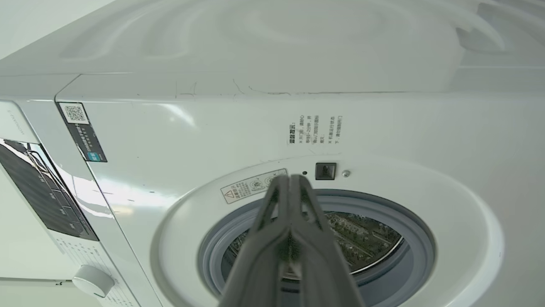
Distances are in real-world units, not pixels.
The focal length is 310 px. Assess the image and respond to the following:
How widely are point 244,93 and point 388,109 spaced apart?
124mm

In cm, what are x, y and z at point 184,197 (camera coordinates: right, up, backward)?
(-9.5, -4.7, -33.8)

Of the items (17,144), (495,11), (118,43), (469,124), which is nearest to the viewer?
(469,124)

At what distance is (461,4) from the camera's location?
53.9cm

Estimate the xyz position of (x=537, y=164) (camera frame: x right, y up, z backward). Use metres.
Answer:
(0.263, -0.011, -0.293)

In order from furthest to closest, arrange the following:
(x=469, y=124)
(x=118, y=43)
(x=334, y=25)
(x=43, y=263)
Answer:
(x=43, y=263)
(x=334, y=25)
(x=118, y=43)
(x=469, y=124)

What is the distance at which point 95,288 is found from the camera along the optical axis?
0.44m

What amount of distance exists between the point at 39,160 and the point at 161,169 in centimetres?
12.6

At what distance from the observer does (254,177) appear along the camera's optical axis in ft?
1.11

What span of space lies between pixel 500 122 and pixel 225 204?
29.0cm

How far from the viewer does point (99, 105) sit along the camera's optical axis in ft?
0.90

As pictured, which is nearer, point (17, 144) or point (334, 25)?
point (17, 144)

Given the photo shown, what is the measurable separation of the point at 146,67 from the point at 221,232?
21.0 cm

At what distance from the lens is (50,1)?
727 millimetres

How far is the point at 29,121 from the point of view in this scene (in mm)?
291

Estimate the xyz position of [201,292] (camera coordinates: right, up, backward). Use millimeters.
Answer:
(-114, -220, -491)

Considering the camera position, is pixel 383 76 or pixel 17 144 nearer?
pixel 383 76

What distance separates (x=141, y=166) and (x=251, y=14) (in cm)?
30.3

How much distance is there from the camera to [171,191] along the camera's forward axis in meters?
0.33

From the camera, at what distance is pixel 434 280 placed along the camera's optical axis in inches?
17.96

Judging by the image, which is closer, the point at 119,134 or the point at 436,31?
the point at 119,134

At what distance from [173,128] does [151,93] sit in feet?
0.11

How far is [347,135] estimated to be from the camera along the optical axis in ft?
0.92
